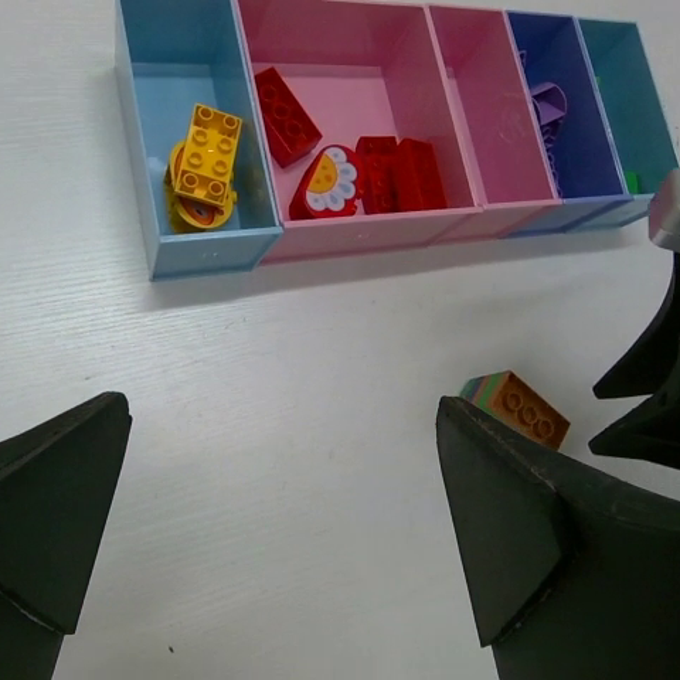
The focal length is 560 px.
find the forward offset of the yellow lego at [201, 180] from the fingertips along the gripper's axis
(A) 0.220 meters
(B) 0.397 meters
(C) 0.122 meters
A
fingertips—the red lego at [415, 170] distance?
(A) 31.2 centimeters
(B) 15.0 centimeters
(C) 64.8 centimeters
A
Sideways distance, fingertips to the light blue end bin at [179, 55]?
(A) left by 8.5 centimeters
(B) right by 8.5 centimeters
A
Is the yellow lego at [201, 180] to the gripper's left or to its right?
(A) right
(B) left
B
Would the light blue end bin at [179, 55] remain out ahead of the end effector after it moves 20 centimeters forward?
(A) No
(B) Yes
B
